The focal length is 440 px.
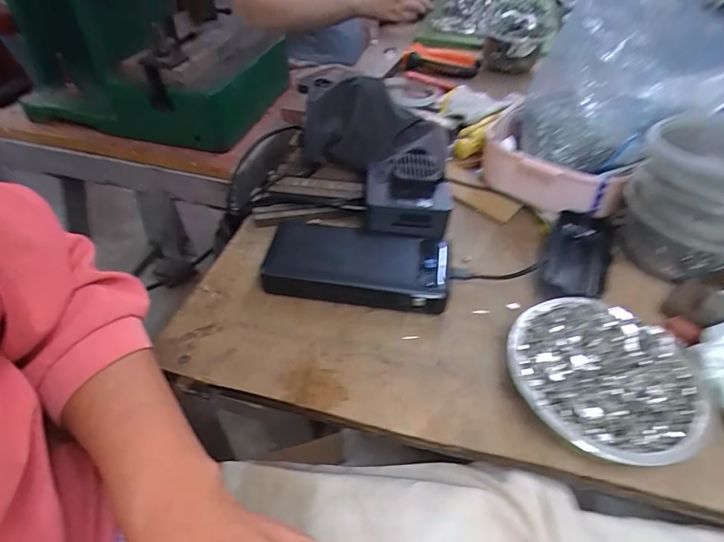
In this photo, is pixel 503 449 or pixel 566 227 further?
pixel 566 227

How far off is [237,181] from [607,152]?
0.418m

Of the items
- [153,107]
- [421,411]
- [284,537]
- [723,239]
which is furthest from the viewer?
[153,107]

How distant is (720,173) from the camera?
0.322m

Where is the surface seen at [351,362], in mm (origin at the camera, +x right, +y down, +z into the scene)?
(-7, 67, 325)

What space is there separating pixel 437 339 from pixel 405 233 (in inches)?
4.12

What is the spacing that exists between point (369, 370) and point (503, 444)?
10.0 cm

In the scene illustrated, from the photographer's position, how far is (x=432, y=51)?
72.5 centimetres

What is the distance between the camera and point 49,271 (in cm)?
25.6

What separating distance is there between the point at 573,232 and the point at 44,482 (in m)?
0.438

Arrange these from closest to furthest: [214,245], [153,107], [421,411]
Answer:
[421,411], [214,245], [153,107]

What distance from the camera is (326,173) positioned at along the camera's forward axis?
18.91 inches

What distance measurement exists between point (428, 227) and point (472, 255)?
0.163 feet

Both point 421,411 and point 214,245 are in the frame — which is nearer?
point 421,411

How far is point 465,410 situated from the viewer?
303mm

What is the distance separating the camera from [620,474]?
275 millimetres

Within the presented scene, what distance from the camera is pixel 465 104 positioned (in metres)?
0.569

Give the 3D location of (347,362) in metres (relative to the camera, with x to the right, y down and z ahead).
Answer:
(-0.011, 0.067, 0.325)

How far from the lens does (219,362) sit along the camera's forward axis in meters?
0.325

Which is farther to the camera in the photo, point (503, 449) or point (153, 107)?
point (153, 107)

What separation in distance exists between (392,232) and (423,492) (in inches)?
8.22

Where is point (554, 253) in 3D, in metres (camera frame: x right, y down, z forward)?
(0.177, -0.016, 0.410)

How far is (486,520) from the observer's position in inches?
11.22
